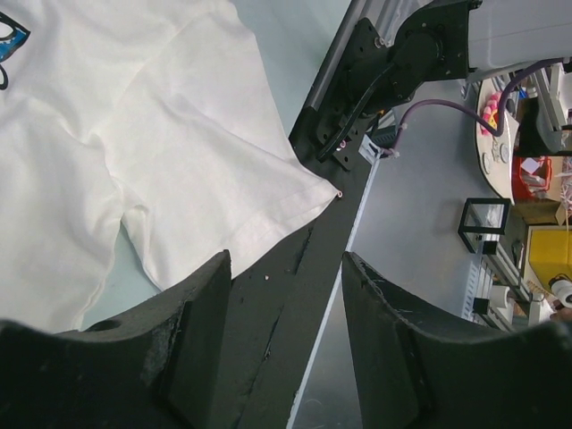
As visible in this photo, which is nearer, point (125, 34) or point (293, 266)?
point (125, 34)

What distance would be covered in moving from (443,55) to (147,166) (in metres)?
0.271

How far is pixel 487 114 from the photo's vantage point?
69.4 centimetres

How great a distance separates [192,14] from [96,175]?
15.6 centimetres

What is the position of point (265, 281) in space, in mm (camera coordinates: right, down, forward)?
(-21, 60, 323)

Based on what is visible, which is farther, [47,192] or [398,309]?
[47,192]

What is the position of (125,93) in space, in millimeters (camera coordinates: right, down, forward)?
(-115, -87, 244)

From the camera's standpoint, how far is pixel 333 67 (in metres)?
0.397

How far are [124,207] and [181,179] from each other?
0.188 ft

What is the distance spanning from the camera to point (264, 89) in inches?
12.68

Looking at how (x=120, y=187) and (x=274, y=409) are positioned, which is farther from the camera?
(x=274, y=409)

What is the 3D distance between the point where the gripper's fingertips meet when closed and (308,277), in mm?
215

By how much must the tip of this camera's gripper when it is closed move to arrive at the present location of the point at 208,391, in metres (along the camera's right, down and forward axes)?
(-0.024, 0.038, -0.039)

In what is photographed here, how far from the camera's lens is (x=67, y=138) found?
20.9cm

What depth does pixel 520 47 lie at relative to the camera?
28.0 cm

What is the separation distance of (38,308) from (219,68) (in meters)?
0.219

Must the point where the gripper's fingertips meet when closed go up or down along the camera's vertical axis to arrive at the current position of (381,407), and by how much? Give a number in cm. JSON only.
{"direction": "down", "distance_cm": 3.1}

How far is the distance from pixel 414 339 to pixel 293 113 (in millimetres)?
321

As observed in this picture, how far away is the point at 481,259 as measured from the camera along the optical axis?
0.684 meters

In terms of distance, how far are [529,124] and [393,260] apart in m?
1.700

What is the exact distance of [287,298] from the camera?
339mm

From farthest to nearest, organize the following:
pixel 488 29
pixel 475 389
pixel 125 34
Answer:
1. pixel 488 29
2. pixel 125 34
3. pixel 475 389

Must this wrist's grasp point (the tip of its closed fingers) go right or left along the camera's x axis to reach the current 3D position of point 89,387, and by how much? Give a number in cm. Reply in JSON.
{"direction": "left", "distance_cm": 2.7}

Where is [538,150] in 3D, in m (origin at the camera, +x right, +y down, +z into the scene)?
(1.236, -0.329, 1.713)

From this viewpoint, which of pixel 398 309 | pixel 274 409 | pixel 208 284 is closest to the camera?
pixel 398 309

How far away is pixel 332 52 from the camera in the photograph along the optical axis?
1.315ft

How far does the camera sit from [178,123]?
27.1 centimetres
